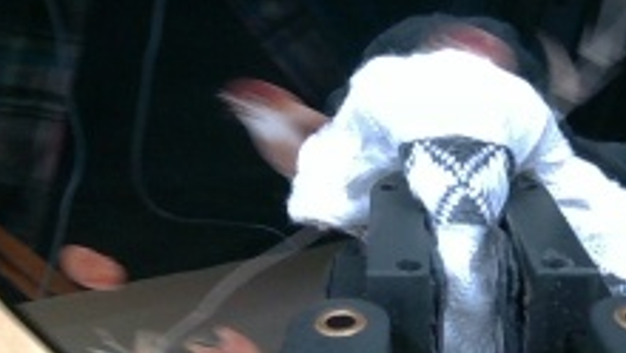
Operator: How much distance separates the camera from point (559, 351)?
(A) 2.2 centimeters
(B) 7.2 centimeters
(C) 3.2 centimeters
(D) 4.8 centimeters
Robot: B
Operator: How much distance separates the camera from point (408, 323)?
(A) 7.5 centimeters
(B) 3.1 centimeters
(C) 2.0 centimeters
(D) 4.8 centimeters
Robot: A
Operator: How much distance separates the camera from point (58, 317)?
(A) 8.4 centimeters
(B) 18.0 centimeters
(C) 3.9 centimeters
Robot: B
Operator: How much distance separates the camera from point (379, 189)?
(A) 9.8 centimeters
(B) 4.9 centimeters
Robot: A
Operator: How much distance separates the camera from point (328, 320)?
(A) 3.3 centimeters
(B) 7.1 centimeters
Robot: B
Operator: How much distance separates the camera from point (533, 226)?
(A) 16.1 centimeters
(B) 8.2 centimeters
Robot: B
